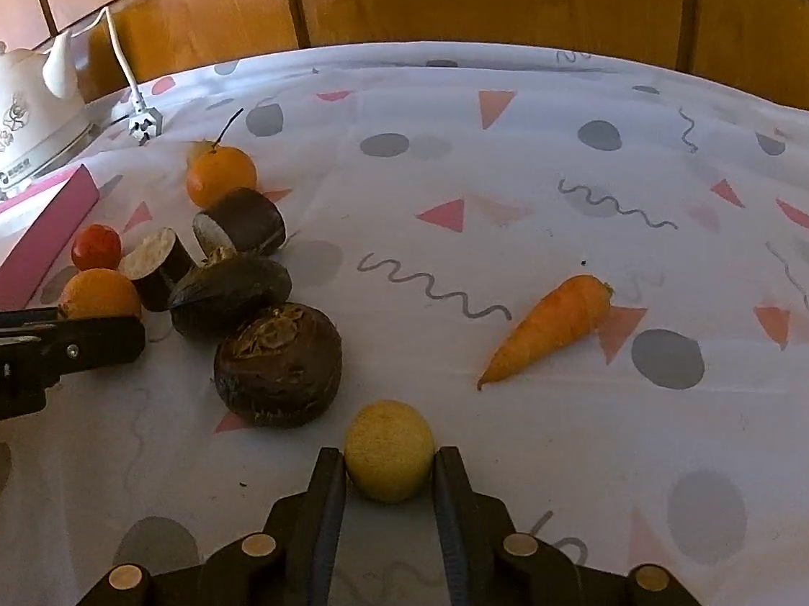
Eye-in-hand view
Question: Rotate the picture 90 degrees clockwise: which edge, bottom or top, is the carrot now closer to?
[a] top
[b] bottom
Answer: [b]

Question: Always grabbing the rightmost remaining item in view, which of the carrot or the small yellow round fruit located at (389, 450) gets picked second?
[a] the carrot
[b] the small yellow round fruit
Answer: [b]

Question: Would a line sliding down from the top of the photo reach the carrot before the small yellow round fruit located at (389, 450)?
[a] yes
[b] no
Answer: [a]

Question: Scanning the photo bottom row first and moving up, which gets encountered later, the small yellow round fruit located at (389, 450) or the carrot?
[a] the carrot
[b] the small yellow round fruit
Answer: [a]

